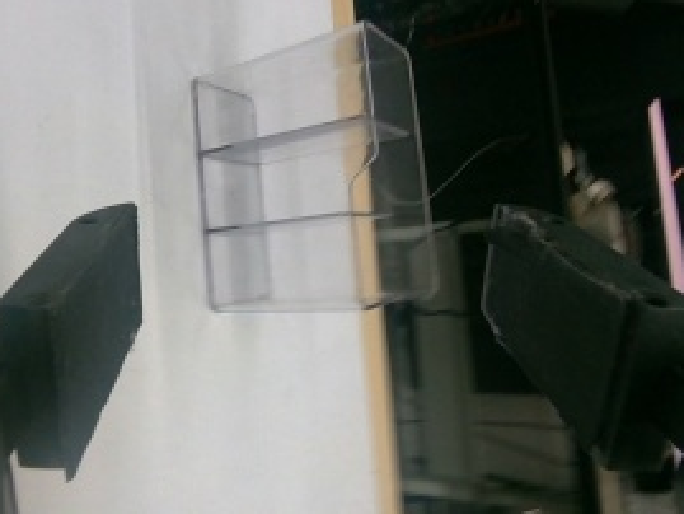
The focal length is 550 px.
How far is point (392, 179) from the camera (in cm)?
29.3
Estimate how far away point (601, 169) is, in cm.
160.8
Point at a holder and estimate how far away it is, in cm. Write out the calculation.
Location: (303, 181)
Endpoints: (302, 40), (322, 309)
Size in pixels = √((322 − 302)² + (309 − 40)²) = 270 px
Physical size ≈ 12.5 cm
Depth = focal length × physical size / size in pixels = 550 × 12.5 / 270 = 25.5 cm
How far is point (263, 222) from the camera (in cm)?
27.0
